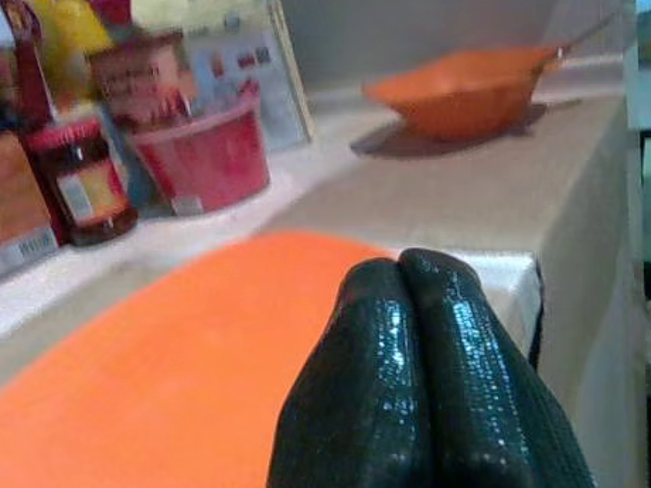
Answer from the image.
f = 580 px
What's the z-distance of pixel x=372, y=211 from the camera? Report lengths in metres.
0.434 metres, roughly.
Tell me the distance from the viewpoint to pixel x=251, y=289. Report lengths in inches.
I'd say 13.8 inches.
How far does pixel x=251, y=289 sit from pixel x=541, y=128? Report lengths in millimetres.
That's roughly 319 millimetres.
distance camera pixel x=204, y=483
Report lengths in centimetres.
Maybe 21.7 centimetres.
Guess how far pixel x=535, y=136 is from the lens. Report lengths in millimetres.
Roughly 497 millimetres.
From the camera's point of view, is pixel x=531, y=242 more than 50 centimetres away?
No
